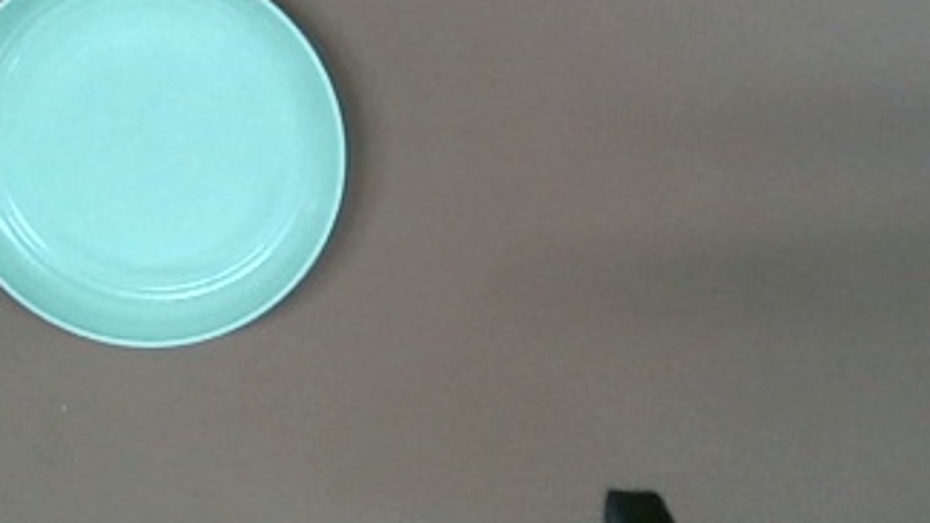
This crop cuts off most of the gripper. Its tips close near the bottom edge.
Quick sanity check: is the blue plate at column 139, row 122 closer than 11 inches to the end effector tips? no
